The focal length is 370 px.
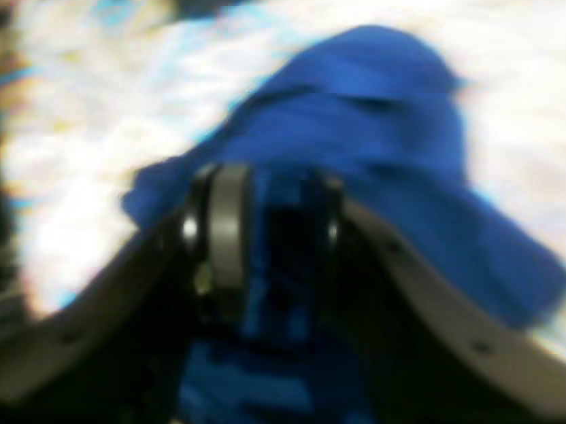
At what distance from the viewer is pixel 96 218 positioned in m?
0.222

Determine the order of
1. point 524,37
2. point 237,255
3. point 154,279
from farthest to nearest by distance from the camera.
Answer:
point 524,37 → point 237,255 → point 154,279

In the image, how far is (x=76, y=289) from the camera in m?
0.226

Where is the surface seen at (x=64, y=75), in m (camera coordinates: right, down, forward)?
(-0.132, -0.083, 0.219)

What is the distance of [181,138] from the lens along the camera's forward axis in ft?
0.701

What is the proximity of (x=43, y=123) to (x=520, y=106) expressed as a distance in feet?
0.884

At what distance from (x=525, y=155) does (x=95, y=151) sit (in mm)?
239

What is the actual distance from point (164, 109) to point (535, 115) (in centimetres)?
19.9

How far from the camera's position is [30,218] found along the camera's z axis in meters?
0.226

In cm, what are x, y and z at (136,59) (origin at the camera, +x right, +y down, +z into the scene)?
(-8.6, -8.9, 21.4)

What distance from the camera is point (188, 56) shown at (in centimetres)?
21.1

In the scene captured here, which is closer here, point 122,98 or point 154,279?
point 154,279

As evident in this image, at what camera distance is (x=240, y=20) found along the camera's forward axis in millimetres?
206

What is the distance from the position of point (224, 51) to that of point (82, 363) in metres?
0.192

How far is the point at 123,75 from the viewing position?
215 mm

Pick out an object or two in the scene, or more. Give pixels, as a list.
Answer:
- T-shirt [373, 92]

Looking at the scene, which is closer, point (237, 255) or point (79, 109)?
point (237, 255)

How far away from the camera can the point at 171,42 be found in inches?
8.32
